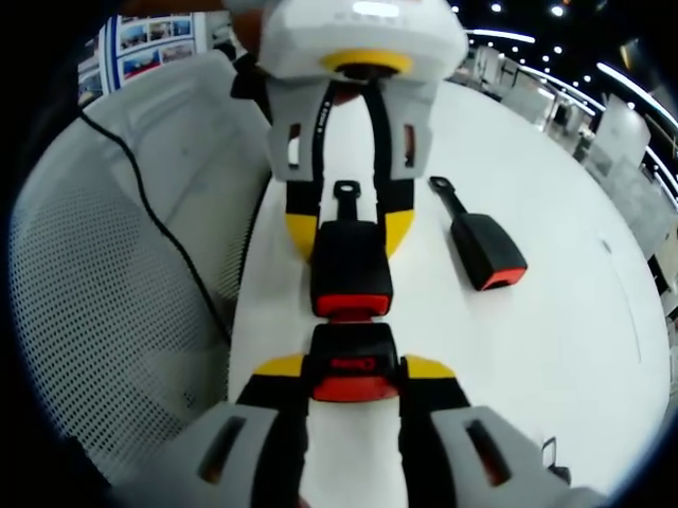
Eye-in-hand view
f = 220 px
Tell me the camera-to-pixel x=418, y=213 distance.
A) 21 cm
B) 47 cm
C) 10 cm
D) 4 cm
A
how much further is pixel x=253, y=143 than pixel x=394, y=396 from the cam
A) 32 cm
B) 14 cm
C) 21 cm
B
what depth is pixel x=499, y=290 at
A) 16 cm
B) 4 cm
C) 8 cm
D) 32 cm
A
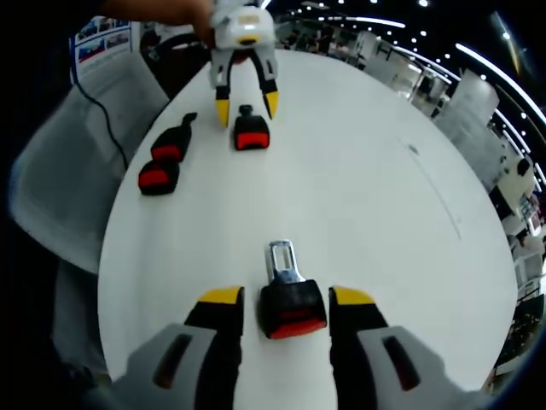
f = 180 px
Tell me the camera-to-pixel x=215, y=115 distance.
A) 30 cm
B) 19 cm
A
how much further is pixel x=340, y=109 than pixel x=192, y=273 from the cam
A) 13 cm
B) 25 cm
B
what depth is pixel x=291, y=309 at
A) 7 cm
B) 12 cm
B
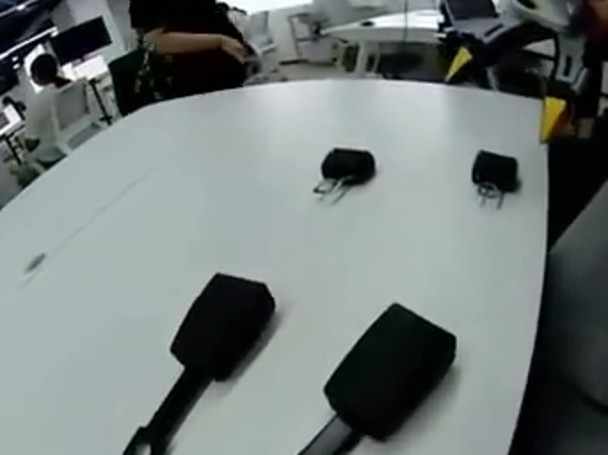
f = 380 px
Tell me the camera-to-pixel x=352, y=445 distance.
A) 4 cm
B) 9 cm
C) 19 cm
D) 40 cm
C
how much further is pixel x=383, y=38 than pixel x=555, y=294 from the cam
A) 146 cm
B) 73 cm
A
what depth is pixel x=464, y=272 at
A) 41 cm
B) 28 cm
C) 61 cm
B
